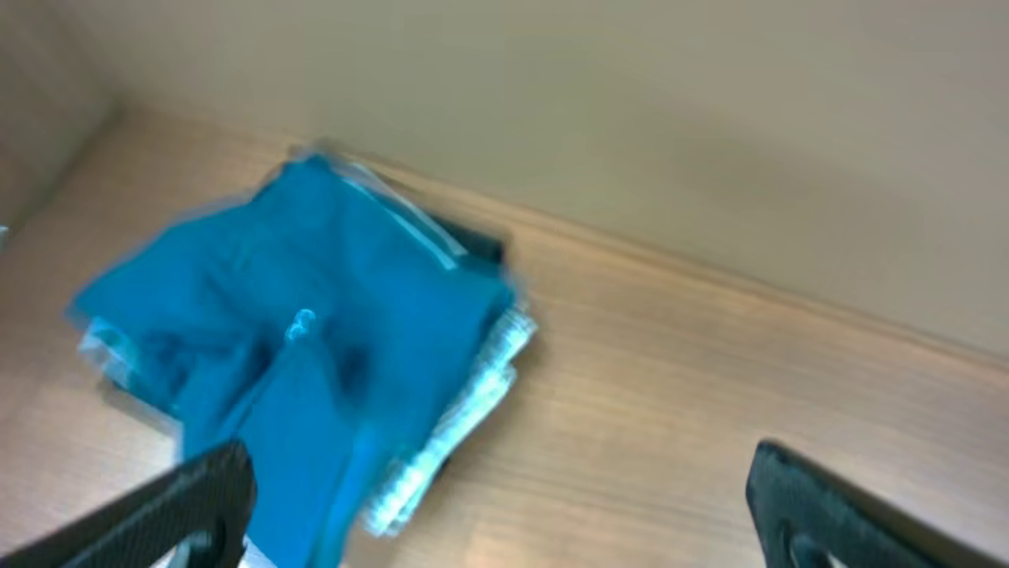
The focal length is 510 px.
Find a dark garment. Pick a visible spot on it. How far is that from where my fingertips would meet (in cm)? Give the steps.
Where the fingertips would meet: at (500, 466), depth ≈ 9.5 cm
Dark garment: at (300, 308), depth ≈ 33.9 cm
Forward = object depth − fingertip depth = 33.9 − 9.5 = 24.4 cm
Right of the fingertips ≈ -13.5 cm
Down from the fingertips ≈ -1.8 cm
Distance = √(forward² + right² + down²) = √(24.4² + (-13.5)² + (-1.8)²) = 27.9 cm
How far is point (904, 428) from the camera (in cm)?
46.8
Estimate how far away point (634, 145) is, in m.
0.39
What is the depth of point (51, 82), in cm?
46.3
